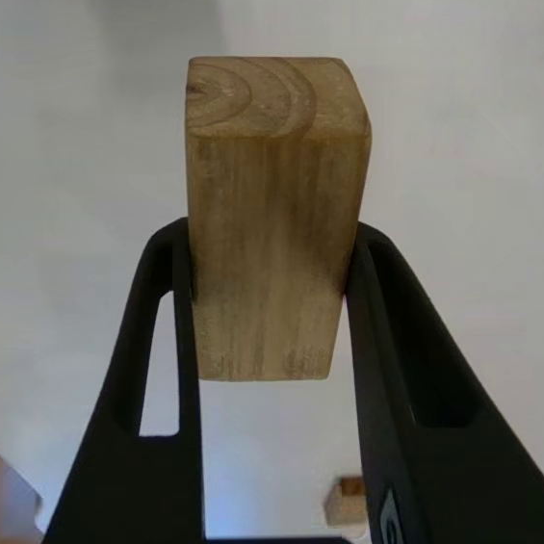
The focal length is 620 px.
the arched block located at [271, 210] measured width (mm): 28
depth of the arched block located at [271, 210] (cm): 10.0
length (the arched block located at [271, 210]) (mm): 62
